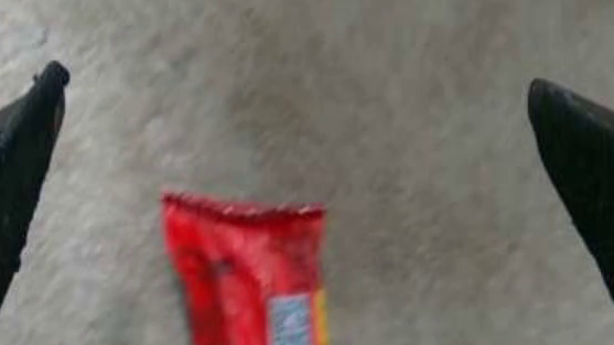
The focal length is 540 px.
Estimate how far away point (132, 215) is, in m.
0.18
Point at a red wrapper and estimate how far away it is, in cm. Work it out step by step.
Pixel: (244, 257)
Opposite edges: (191, 322), (324, 316)
Apparent size = √((324 - 191)² + (322 - 316)²) = 133 px
True size ≈ 4.2 cm
Depth = focal length × true size / apparent size = 540 × 4.2 / 133 = 17.1 cm
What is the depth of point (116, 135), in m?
0.19
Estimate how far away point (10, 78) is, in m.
0.19
